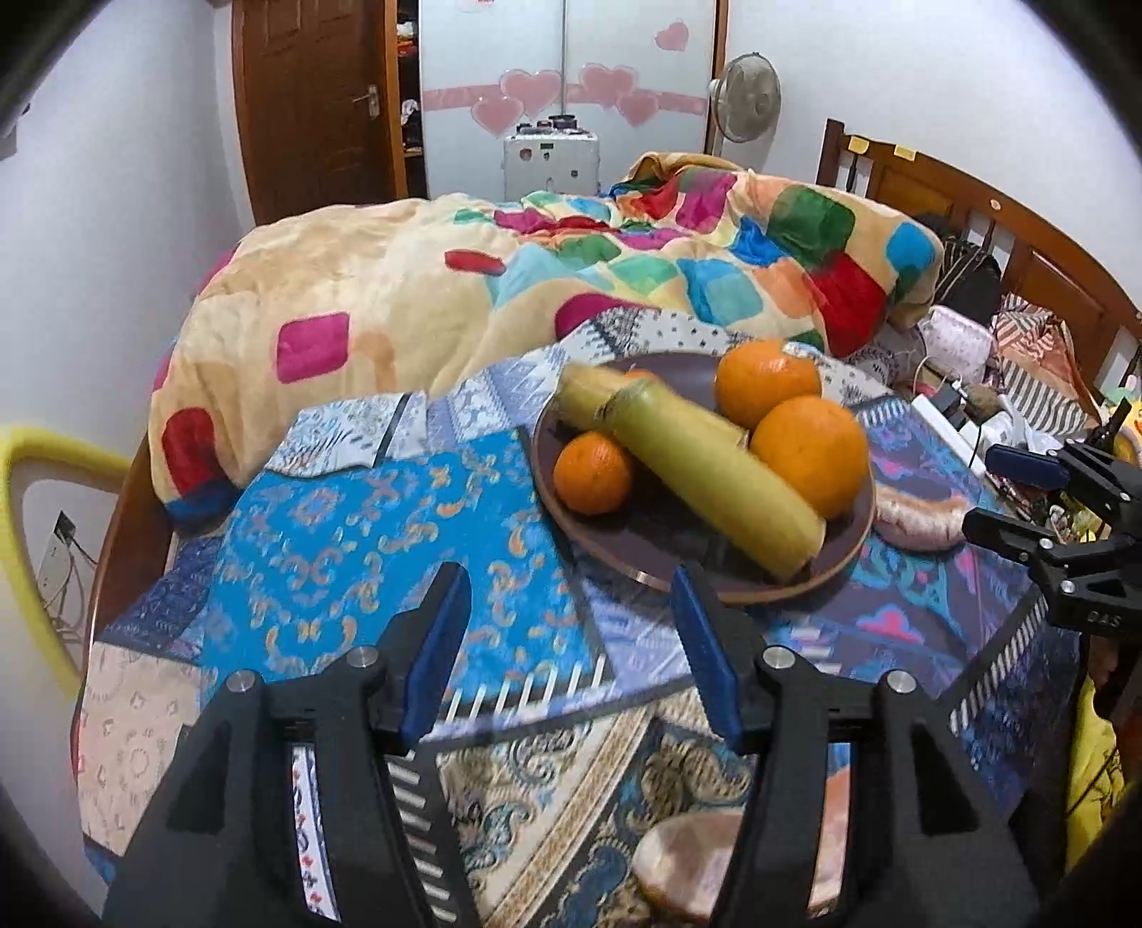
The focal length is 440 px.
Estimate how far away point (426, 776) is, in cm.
12.7
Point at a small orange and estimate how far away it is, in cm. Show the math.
Position in the image: (592, 475)
Edge pixels: (573, 512), (612, 439)
Apparent size = √((612 - 573)² + (512 - 439)²) = 83 px
Real size ≈ 3.6 cm
Depth = focal length · real size / apparent size = 440 · 3.6 / 83 = 19.1 cm
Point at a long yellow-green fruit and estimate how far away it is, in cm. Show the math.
Position in the image: (714, 472)
Edge pixels: (689, 505), (738, 447)
Apparent size = √((738 - 689)² + (505 - 447)²) = 76 px
Real size ≈ 3.2 cm
Depth = focal length · real size / apparent size = 440 · 3.2 / 76 = 18.5 cm
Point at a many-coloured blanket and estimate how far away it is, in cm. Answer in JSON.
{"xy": [428, 286], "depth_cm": 44.8}
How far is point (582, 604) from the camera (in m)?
0.183
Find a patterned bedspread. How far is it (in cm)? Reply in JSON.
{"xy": [371, 529], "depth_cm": 20.8}
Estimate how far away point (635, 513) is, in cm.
21.3
